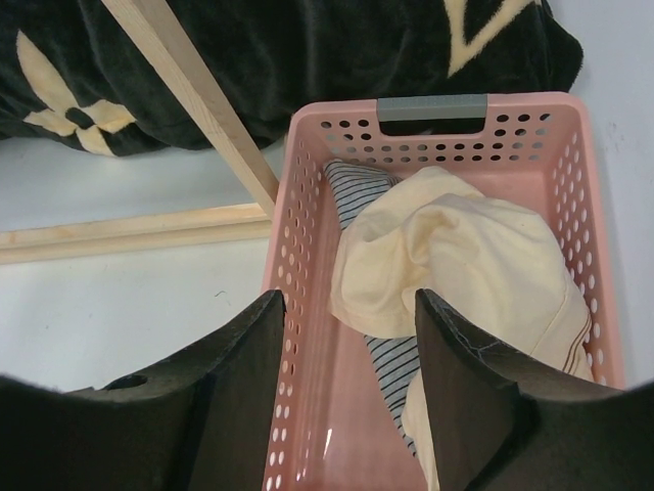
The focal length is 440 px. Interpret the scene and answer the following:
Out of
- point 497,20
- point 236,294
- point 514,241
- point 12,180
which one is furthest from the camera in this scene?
point 12,180

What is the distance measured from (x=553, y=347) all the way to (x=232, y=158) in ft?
0.712

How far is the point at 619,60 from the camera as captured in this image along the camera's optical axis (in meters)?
0.389

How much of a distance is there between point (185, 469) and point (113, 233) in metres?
0.356

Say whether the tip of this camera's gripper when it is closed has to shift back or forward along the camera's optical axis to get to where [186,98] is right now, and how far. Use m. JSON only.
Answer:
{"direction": "forward", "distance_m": 0.076}

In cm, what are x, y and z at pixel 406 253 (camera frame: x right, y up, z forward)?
(5.3, -0.5, 29.1)

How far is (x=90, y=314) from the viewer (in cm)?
40.9

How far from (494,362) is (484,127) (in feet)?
0.926

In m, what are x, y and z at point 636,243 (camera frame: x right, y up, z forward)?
(0.239, 0.001, 0.326)

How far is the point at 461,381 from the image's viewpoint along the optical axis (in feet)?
0.279

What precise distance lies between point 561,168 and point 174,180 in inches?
13.82

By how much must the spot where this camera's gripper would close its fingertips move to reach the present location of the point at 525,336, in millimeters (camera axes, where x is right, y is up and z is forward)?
(97, -30, 76)

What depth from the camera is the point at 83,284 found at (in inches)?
16.66

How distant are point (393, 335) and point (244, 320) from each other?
8.03 inches

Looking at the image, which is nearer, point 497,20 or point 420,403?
point 420,403

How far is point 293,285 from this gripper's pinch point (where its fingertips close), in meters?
0.181

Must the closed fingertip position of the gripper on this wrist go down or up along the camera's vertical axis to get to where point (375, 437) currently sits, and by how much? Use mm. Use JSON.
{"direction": "down", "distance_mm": 120}

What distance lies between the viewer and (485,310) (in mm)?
224

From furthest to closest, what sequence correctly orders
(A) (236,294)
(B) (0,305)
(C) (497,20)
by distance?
(B) (0,305)
(A) (236,294)
(C) (497,20)

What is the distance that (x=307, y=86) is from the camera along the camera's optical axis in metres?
0.350

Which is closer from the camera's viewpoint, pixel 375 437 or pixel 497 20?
pixel 497 20

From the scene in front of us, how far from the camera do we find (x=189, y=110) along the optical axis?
9.20 inches

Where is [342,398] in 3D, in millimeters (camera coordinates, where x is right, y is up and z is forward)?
(12, -114, 329)

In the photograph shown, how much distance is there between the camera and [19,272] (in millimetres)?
445

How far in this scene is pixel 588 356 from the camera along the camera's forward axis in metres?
0.255

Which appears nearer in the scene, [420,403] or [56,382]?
[420,403]

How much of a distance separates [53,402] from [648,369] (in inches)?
14.19
